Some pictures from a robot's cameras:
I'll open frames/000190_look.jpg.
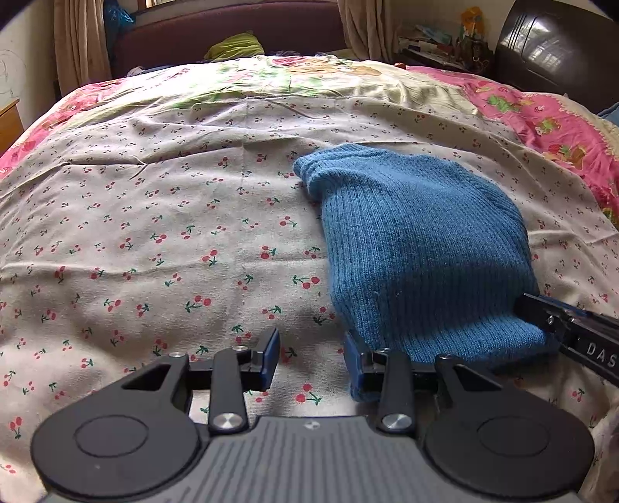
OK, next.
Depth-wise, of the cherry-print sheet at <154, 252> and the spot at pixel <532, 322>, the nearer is the spot at pixel <532, 322>.
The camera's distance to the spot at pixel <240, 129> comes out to 338 mm.
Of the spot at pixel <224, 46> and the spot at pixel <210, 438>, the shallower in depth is the spot at pixel <210, 438>.
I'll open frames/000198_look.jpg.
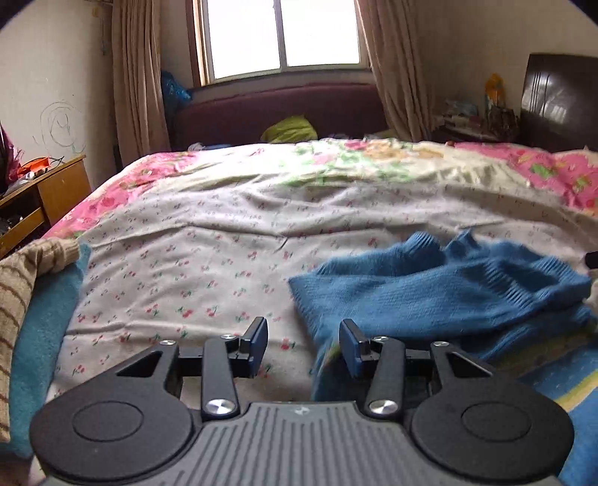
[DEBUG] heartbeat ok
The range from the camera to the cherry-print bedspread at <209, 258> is 338 mm.
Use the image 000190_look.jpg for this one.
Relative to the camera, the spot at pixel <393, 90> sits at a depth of 514 mm.
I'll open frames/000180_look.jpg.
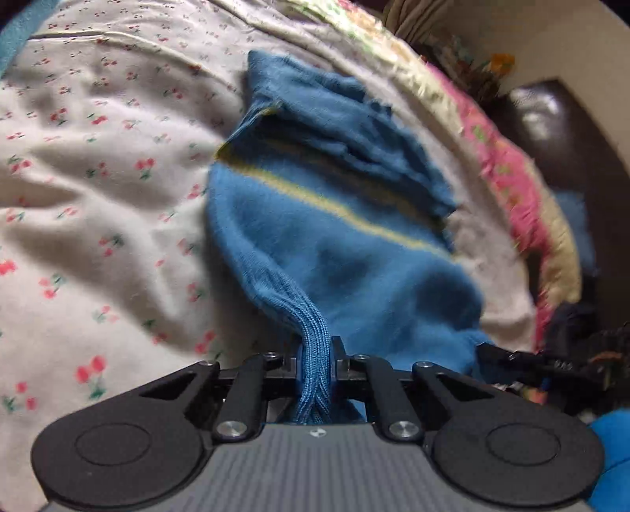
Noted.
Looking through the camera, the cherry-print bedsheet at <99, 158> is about 140 mm away.
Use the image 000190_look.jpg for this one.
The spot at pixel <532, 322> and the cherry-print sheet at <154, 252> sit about 298 mm from each other.
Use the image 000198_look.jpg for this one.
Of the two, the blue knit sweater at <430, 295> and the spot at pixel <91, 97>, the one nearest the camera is the blue knit sweater at <430, 295>.
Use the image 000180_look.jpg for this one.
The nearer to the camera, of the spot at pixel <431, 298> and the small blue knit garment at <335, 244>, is the small blue knit garment at <335, 244>.
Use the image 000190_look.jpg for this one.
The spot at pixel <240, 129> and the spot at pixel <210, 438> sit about 365 mm from each other.
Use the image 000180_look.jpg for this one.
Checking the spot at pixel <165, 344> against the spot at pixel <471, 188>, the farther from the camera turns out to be the spot at pixel <471, 188>.
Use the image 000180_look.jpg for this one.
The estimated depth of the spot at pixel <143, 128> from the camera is 178 mm.
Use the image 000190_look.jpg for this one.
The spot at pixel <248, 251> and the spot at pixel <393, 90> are 519 mm apart.
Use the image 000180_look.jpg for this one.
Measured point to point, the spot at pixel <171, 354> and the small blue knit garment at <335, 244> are 148 mm apart.
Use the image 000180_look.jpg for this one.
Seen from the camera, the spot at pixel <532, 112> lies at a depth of 1025 mm.
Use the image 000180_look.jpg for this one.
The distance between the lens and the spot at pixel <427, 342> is 263 mm.
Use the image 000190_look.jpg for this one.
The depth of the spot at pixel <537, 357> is 151 mm.
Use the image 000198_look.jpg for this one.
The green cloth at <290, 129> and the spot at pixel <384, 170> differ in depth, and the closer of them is the spot at pixel <384, 170>.
